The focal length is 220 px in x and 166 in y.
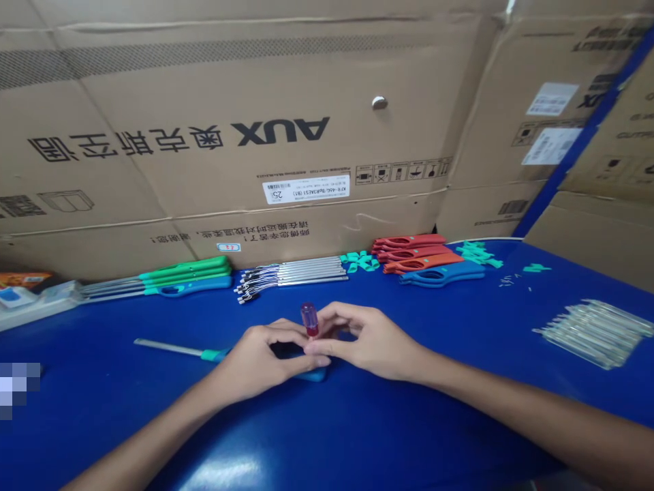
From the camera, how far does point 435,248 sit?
469 millimetres

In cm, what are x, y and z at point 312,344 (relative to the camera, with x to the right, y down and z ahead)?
(-1.6, 13.4, 22.3)

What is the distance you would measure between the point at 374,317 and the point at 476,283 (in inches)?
11.22

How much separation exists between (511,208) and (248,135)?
56.9cm

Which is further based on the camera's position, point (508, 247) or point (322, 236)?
point (508, 247)

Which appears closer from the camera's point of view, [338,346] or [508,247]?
[338,346]

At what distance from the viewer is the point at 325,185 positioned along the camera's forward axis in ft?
1.21

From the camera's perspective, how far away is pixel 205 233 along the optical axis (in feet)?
1.29

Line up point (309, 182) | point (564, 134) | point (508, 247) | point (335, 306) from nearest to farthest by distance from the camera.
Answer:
point (335, 306), point (309, 182), point (564, 134), point (508, 247)

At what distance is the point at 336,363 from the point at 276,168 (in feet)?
1.18

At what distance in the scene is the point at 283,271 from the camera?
1.444 ft

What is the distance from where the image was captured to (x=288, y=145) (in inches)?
12.28

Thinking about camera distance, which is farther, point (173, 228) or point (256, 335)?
point (173, 228)

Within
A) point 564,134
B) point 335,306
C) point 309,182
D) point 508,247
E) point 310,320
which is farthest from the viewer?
point 508,247

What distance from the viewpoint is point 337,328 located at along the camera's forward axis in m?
0.27

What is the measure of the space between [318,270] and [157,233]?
31.0 centimetres

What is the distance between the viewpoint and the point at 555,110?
37.5cm

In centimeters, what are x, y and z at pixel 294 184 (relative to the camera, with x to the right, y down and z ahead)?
(-5.4, -13.3, 35.5)

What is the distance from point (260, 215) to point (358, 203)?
18.3 cm

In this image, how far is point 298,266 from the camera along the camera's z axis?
1.494 feet

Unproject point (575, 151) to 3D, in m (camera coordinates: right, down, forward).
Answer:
(0.447, -0.225, 0.426)

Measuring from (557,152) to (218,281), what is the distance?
71.0 centimetres

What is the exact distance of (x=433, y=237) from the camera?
0.49 m
